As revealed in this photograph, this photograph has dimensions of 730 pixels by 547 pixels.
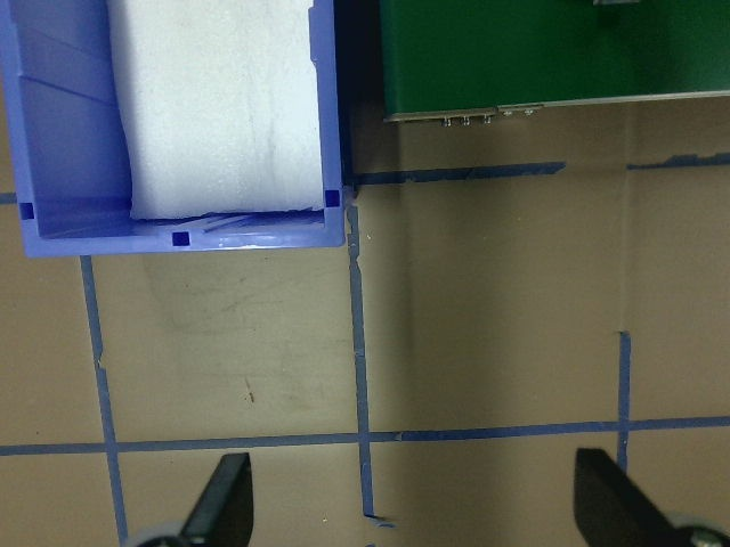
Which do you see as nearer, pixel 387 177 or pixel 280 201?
pixel 280 201

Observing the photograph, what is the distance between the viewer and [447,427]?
49.6cm

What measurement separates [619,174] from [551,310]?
13.1 cm

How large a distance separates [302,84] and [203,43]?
83 mm

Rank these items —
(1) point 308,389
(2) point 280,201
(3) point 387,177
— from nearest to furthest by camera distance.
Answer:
(2) point 280,201, (3) point 387,177, (1) point 308,389

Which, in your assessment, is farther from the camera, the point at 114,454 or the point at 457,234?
the point at 114,454

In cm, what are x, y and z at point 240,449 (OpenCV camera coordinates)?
(-12.2, 16.6, 50.3)

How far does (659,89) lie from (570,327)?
20.9 centimetres

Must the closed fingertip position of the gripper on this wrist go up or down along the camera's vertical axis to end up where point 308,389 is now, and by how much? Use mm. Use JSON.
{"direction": "down", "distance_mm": 48}

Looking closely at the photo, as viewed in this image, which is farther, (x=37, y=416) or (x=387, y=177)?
(x=37, y=416)

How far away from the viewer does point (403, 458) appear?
0.502 m

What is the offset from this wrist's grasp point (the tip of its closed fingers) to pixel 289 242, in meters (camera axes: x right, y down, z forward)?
(-0.061, -0.078, 0.166)

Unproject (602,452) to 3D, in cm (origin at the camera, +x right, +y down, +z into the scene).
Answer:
(6.2, 4.7, 14.0)

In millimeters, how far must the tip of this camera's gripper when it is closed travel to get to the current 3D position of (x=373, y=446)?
356

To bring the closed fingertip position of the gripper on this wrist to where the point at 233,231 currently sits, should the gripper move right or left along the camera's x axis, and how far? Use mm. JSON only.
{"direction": "left", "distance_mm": 98}

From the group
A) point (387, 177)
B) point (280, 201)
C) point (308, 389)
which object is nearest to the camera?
point (280, 201)

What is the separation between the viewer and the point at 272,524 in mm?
516

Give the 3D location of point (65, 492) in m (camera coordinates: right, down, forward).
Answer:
(-0.295, 0.212, 0.514)

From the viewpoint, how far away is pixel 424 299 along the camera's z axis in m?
0.476

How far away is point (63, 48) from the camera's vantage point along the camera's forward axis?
356 millimetres

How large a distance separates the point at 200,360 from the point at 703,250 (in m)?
0.462

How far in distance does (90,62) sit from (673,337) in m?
0.534

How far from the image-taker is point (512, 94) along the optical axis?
374 millimetres

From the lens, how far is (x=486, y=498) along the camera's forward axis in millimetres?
508

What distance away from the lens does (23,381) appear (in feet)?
1.621

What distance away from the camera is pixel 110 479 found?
511 mm

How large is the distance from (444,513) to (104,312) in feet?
1.218
